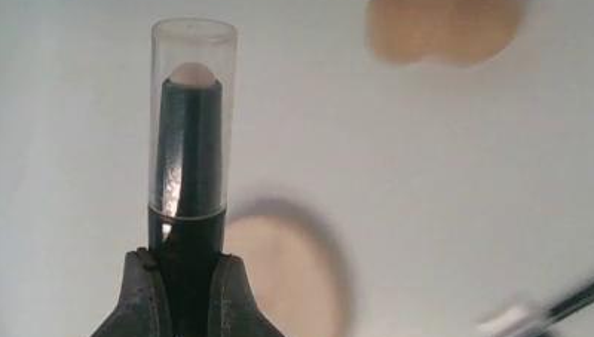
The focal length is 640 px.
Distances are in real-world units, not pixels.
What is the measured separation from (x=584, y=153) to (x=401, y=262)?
8.7cm

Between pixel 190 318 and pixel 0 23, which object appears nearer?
pixel 190 318

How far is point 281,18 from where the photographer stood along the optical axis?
32.1cm

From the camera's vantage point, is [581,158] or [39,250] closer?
[581,158]

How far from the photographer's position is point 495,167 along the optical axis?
271mm

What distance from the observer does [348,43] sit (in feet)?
0.990

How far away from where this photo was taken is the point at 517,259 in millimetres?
269

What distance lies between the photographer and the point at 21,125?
45.3 centimetres

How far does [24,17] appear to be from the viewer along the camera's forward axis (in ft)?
1.440

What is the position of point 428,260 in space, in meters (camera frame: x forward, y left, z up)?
(0.289, -0.056, -0.040)

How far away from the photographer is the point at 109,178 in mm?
403

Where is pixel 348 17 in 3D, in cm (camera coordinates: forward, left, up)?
(30.1, -2.2, 6.9)

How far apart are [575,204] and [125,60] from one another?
0.846 ft

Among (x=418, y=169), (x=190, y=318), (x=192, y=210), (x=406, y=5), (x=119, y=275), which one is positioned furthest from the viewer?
(x=119, y=275)

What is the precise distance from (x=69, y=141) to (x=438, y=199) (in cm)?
25.8

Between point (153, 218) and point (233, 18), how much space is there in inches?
8.89

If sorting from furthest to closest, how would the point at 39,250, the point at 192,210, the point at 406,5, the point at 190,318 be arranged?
the point at 39,250, the point at 406,5, the point at 192,210, the point at 190,318

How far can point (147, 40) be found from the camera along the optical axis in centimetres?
37.3

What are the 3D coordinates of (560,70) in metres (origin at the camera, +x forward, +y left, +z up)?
(0.255, -0.096, 0.036)

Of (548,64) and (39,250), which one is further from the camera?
(39,250)

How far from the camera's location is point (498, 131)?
269mm

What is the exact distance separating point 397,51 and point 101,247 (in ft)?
0.810

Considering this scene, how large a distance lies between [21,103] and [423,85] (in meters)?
0.305
